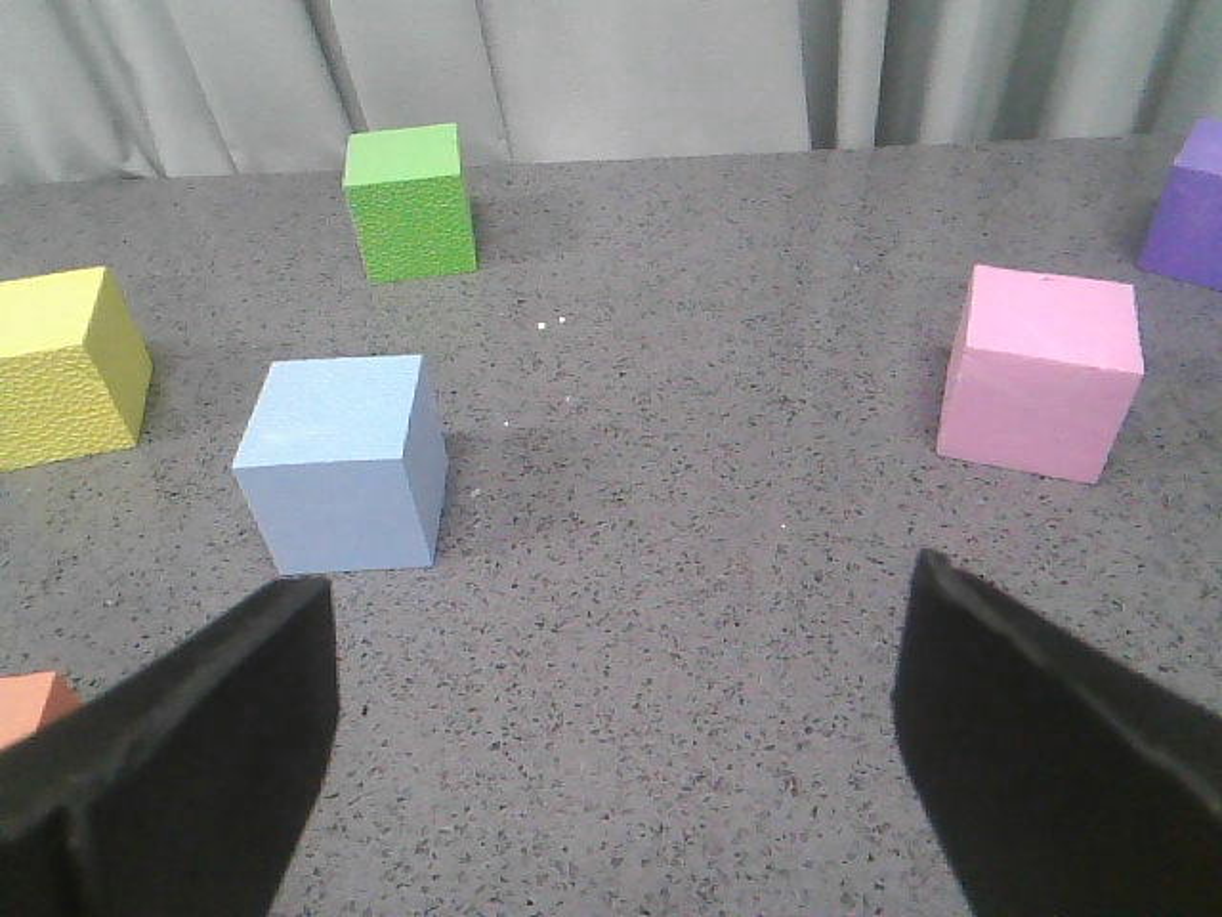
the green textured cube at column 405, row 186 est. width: 6.0 centimetres
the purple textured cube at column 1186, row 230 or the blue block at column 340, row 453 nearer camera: The blue block
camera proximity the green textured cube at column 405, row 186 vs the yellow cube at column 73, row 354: The yellow cube
